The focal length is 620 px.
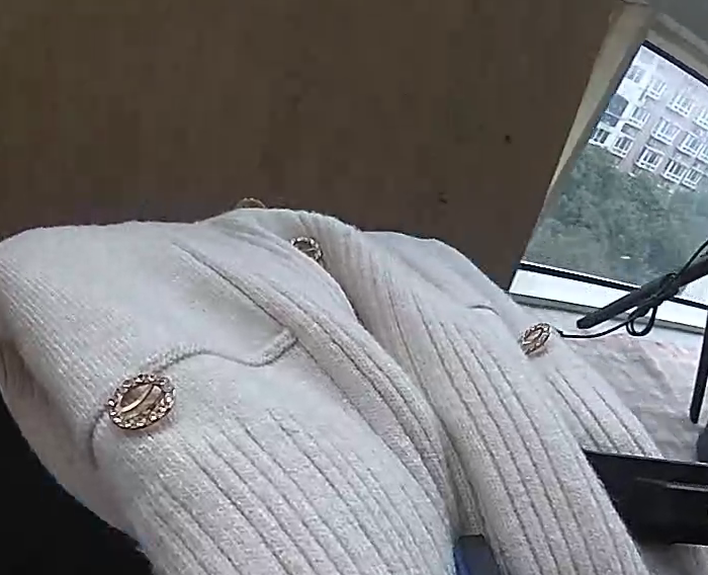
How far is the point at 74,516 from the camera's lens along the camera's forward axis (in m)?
0.262

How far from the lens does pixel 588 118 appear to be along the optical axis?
53.4cm

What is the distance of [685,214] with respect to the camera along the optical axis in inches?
28.19

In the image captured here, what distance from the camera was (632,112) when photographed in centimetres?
60.3

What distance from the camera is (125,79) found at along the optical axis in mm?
337

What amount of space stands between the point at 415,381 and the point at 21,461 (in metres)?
0.240

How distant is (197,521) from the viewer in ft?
0.287

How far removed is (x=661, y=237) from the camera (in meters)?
0.733

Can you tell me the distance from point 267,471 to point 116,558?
0.694 feet

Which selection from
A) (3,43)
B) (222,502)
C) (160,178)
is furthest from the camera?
(160,178)

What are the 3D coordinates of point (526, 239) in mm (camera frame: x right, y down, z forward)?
(134, -40, 477)

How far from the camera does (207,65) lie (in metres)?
0.348

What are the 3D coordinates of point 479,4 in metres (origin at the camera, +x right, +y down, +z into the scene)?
(0.080, -0.189, 0.377)

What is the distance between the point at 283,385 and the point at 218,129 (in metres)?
0.291

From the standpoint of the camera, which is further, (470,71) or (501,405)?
(470,71)

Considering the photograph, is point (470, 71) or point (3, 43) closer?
point (3, 43)

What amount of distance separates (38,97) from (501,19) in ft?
0.962

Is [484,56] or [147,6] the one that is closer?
[147,6]

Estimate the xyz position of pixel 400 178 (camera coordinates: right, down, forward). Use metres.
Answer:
(0.031, -0.074, 0.422)

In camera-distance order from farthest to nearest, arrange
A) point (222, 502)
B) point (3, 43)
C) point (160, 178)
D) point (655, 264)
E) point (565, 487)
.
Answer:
point (655, 264)
point (160, 178)
point (3, 43)
point (565, 487)
point (222, 502)

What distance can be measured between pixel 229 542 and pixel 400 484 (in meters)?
0.033

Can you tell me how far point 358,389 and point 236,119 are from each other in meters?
0.291

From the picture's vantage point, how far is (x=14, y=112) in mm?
321
